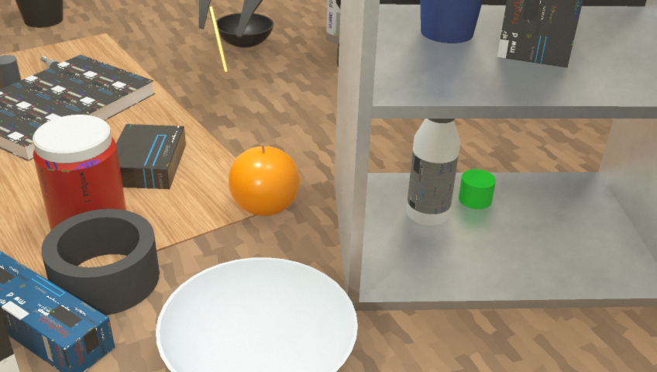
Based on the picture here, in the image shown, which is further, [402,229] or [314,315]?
[402,229]

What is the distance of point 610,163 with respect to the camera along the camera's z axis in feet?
2.824

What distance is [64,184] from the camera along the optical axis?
72.1 cm

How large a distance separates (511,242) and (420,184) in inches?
4.54

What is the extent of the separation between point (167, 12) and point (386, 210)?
700 mm

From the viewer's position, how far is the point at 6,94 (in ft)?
3.251

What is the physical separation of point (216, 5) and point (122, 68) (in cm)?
29.8

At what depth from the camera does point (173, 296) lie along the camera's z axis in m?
0.648

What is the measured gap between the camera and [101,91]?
100.8 centimetres

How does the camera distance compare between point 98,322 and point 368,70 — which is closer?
point 368,70

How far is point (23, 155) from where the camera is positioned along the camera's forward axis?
89.9 centimetres

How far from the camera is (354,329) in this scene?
0.620m

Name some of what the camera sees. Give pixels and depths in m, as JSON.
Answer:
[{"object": "bowl", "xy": [252, 28], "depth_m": 1.235}, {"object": "jar", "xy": [77, 167], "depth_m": 0.714}]

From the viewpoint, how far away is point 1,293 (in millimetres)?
649

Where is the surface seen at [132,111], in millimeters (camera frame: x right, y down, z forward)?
(-269, -102, 1005)

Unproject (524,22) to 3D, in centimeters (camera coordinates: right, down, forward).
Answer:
(16.9, -14.1, 63.4)

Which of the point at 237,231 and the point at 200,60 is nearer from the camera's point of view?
the point at 237,231

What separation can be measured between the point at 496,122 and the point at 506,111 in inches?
17.31
